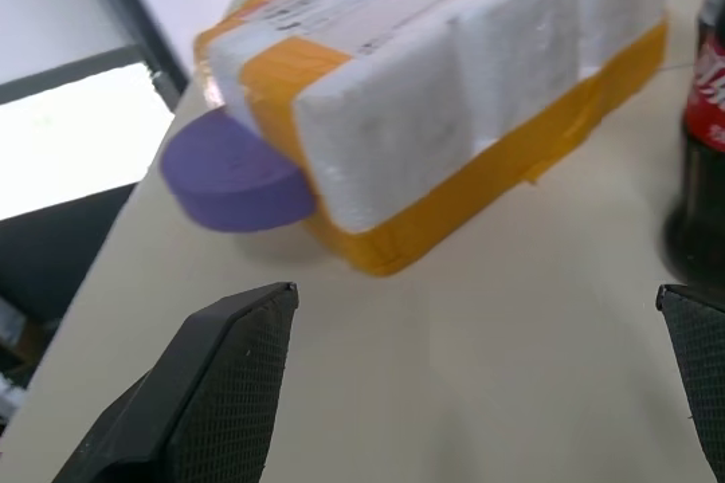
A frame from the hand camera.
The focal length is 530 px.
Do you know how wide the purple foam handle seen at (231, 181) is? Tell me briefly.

5.0 centimeters

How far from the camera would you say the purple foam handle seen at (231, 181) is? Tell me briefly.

Estimated at 24.6 centimeters.

